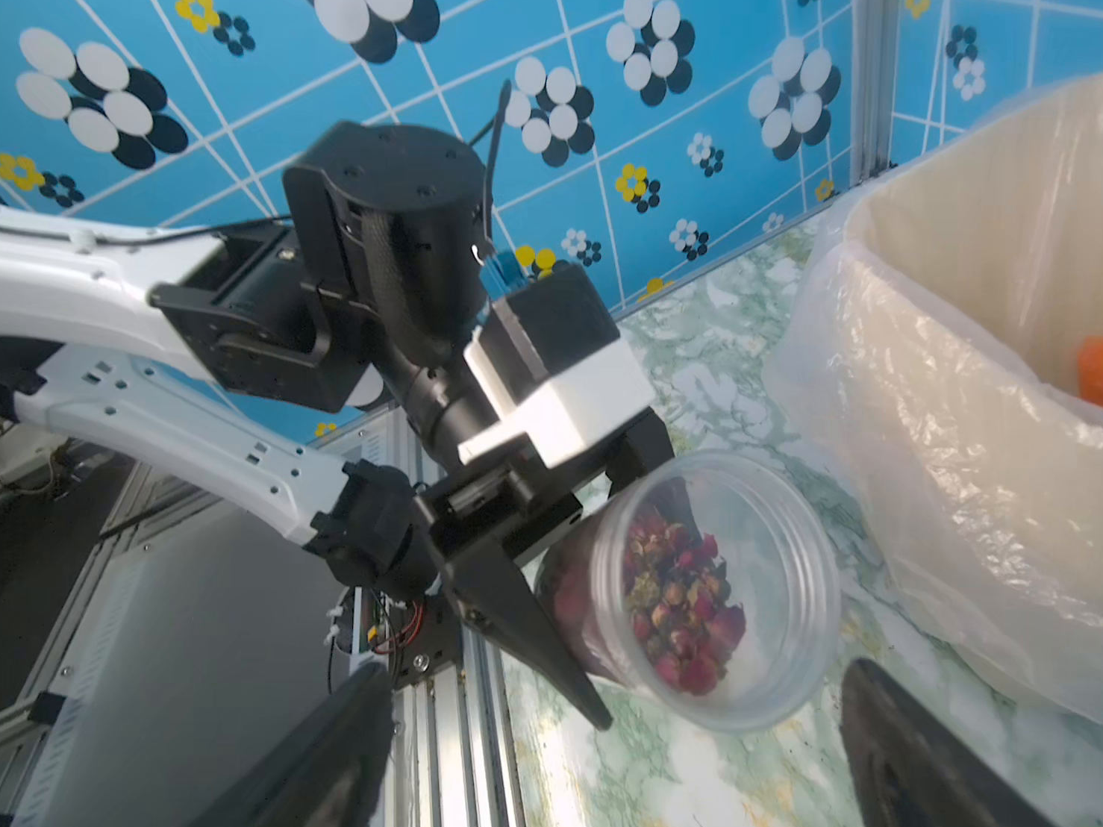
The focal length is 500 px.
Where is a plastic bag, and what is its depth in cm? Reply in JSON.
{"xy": [1085, 540], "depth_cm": 15.5}
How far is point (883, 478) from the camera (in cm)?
21.4
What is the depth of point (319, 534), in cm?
40.4
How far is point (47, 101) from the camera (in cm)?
46.5
